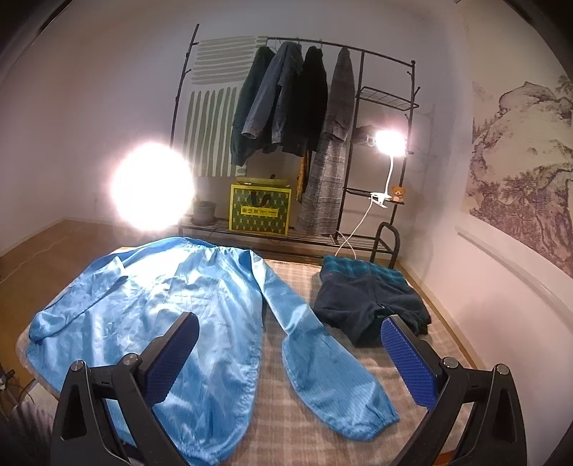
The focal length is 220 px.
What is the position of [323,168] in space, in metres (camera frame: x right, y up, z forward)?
(0.165, 0.358, 0.945)

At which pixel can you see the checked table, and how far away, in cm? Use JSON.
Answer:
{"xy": [287, 423], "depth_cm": 24.8}

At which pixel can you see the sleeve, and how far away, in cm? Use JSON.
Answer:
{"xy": [322, 362], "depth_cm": 35.5}

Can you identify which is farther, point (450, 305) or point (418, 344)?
point (450, 305)

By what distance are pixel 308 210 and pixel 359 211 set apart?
707 millimetres

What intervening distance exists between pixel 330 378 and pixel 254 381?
0.129 meters

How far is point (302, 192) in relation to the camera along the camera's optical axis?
3.652ft

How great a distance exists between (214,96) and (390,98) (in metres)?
1.002

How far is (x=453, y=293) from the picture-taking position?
1.026 m

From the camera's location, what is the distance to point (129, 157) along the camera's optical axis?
4.865 feet

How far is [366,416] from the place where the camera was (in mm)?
242

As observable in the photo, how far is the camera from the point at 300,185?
43.73 inches

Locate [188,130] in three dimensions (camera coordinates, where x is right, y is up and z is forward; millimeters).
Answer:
(-584, 689, 1071)

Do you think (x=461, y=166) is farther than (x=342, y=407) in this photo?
Yes

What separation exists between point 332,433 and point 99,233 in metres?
2.277

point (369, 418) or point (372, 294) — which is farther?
point (372, 294)

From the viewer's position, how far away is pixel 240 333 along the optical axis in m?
0.401

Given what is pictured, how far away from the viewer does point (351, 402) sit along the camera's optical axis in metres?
0.277

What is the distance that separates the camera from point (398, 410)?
0.265 metres
